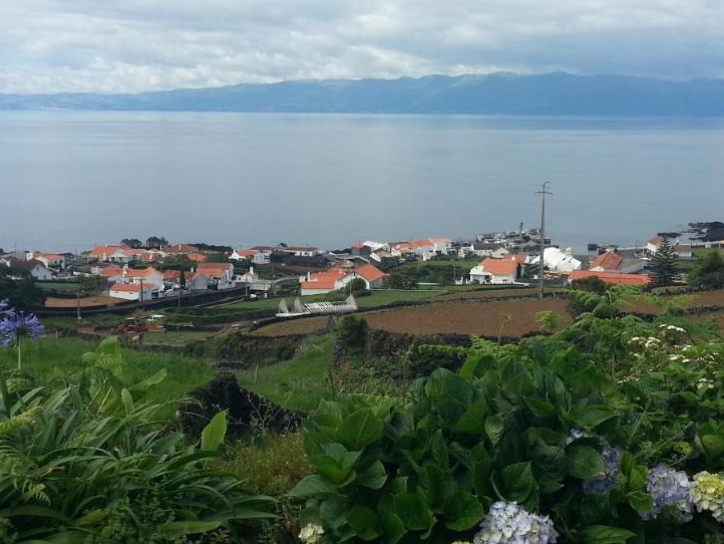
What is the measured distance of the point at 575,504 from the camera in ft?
11.5

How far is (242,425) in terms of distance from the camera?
5.96 metres

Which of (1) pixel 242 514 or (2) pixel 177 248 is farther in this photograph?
(2) pixel 177 248

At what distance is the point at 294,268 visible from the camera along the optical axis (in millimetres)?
42852

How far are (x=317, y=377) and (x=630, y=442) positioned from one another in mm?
7037

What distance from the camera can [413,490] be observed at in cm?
349

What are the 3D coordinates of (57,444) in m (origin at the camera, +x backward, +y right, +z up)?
(-3.96, -1.38, -0.78)

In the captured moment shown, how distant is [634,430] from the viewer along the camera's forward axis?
12.1 feet

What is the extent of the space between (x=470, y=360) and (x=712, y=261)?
28298 mm

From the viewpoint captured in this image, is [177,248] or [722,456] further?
[177,248]

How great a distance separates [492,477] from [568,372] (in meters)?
0.79

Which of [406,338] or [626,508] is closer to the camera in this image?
[626,508]

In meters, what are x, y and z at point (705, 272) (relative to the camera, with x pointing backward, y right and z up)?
(-28.37, 11.98, -0.03)

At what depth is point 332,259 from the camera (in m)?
45.9

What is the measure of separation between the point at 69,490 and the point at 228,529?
719mm

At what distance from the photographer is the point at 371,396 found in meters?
4.40

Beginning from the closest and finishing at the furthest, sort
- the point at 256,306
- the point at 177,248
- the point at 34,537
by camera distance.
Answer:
the point at 34,537 < the point at 256,306 < the point at 177,248

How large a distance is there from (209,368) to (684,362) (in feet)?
23.1

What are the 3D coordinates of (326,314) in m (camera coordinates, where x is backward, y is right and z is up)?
(-25.20, -1.04, -1.26)

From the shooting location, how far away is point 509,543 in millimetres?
3228

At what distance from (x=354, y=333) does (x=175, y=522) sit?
10.3m

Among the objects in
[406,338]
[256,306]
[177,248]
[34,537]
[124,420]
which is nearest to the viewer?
[34,537]

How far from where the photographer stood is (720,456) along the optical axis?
3.80 metres
